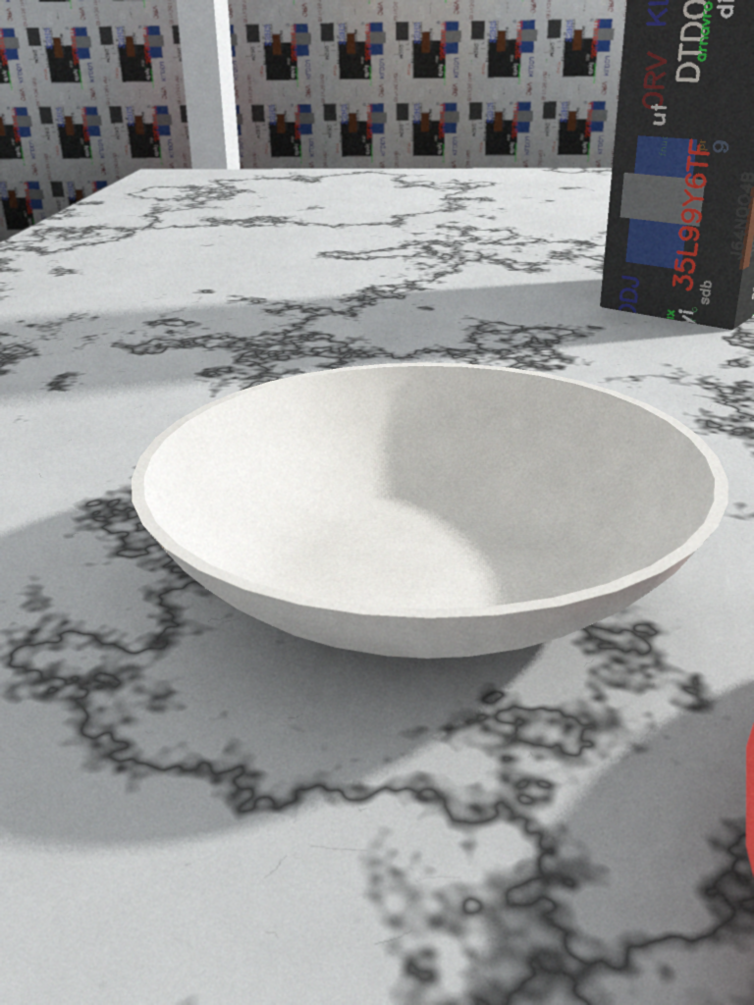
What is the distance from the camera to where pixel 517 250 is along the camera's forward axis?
0.597 metres

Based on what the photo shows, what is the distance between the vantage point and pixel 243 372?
1.345 ft

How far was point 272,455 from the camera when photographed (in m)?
0.292

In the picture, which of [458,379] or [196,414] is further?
[458,379]

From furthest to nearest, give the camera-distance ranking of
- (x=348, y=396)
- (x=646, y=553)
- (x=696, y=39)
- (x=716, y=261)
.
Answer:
(x=716, y=261) > (x=696, y=39) > (x=348, y=396) > (x=646, y=553)

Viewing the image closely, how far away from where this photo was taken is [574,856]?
0.178 metres

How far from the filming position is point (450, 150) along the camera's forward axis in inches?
108.33

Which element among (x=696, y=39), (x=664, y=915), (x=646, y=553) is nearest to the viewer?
(x=664, y=915)

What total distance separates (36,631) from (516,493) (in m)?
0.138

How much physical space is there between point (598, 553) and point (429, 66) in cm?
267.3

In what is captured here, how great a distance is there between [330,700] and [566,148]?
2761 millimetres

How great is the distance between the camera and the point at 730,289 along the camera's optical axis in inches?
17.47

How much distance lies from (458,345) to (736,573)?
0.668ft

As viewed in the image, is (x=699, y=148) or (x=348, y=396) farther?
(x=699, y=148)

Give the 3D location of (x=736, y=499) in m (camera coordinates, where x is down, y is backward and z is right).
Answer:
(-0.001, -0.301, 0.109)

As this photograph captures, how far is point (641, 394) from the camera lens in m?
0.381

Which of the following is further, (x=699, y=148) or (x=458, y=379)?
(x=699, y=148)

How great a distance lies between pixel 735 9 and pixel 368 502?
26.9 centimetres

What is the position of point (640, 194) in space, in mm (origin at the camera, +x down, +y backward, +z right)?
(-140, -453, 120)

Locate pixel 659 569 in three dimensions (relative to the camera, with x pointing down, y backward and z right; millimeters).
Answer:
(13, -200, 57)

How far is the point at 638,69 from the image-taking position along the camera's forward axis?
0.433 m

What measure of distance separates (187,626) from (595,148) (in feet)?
9.030

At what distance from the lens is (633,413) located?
0.280 m
